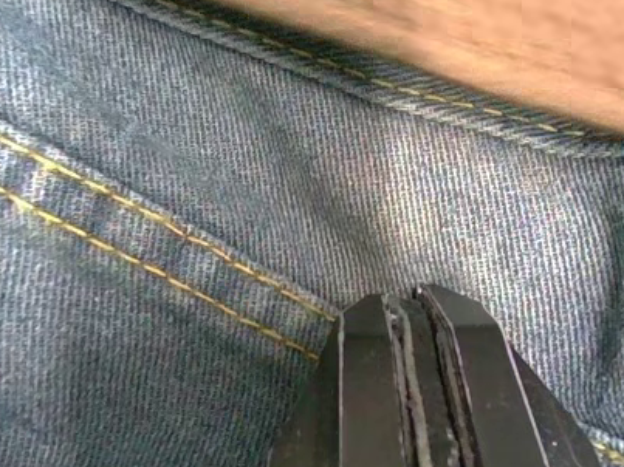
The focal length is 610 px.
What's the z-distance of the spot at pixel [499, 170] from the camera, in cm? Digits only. 9.7
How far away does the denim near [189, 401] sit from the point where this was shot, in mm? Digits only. 93
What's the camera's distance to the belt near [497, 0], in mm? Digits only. 88
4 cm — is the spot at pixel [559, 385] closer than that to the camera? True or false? False.
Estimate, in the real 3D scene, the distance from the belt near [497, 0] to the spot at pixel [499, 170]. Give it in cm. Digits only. 2.6
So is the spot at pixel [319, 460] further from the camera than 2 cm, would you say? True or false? True.
